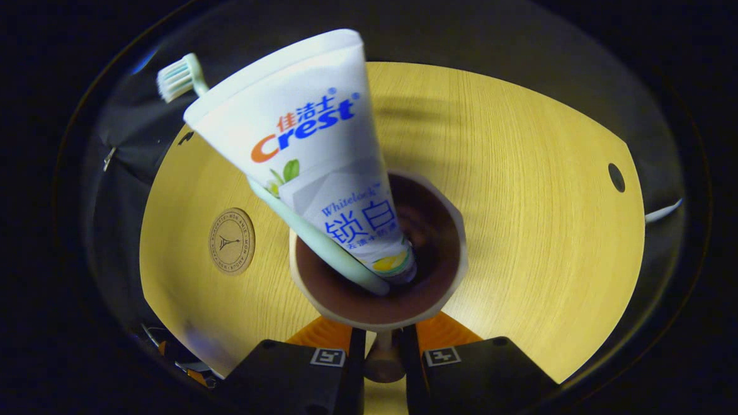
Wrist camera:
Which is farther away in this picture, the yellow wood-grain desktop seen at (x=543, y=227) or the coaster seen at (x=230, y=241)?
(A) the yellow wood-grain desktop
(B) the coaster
(B)
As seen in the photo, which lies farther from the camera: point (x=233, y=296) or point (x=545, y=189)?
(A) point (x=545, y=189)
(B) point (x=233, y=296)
(B)
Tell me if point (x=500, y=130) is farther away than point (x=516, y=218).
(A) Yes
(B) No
(A)
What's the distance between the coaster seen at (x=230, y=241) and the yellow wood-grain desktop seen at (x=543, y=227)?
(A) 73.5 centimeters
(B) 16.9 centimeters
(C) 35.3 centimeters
(C)
